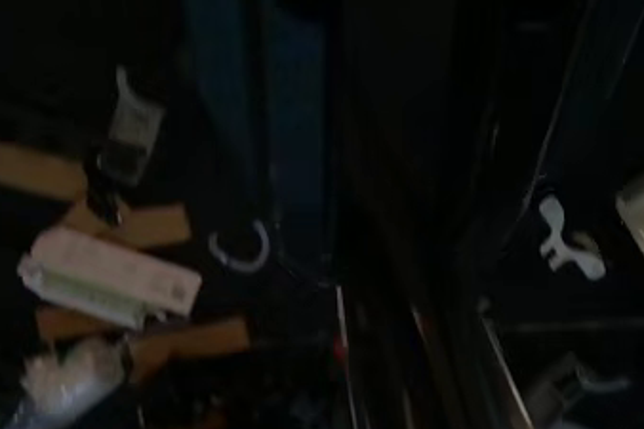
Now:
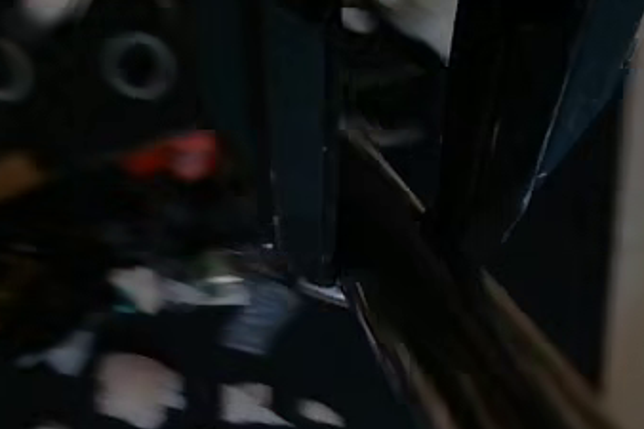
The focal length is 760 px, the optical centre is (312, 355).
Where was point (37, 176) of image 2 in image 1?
[248, 340]
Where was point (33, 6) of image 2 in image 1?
hidden
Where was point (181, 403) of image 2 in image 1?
out of view
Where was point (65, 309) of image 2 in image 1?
out of view
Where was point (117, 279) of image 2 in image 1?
out of view
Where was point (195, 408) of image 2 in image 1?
out of view
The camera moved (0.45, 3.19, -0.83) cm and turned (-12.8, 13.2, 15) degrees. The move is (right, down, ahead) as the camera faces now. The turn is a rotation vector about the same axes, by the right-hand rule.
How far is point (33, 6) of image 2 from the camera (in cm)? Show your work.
Match in image 1: hidden, so can't triangulate
Estimated depth ≈ 63.6 cm
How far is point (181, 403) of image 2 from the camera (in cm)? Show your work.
Match in image 1: out of view, so can't triangulate
Estimated depth ≈ 95.7 cm
